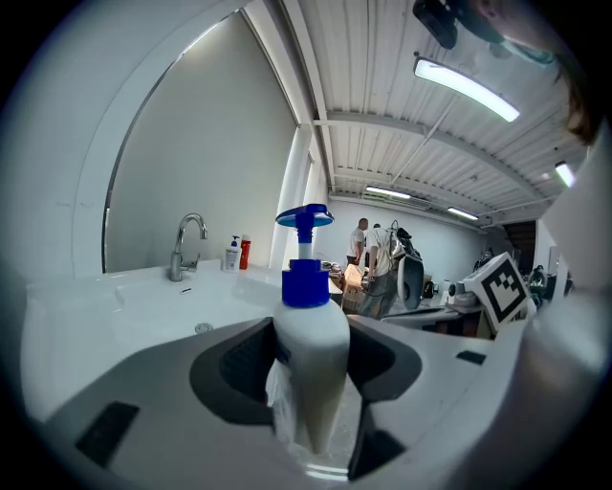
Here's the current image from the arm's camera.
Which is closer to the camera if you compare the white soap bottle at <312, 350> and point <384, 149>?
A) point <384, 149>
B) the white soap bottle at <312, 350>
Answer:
B
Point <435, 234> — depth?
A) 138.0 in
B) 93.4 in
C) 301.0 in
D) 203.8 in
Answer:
A
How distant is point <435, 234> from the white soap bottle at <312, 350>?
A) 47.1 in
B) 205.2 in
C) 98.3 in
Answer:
B
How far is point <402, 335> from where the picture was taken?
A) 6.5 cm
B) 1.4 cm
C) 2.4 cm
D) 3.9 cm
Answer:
A
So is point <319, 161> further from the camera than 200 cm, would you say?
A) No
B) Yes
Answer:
B
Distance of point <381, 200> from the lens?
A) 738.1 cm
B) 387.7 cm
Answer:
B
